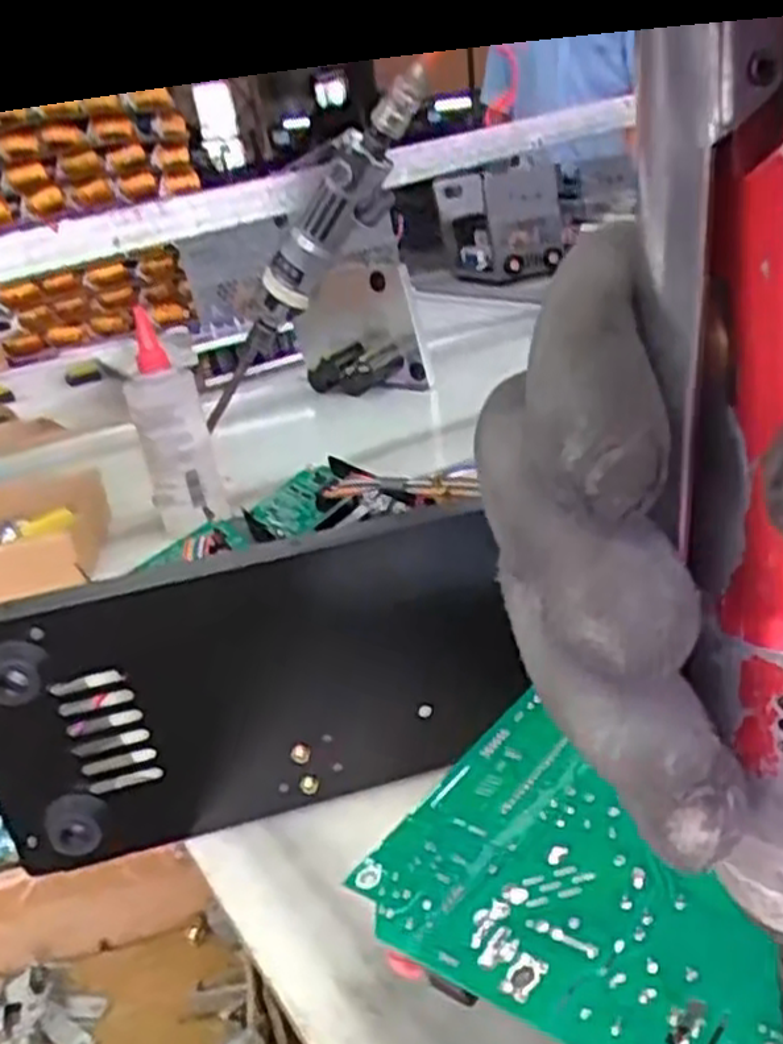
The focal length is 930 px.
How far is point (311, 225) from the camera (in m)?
0.68
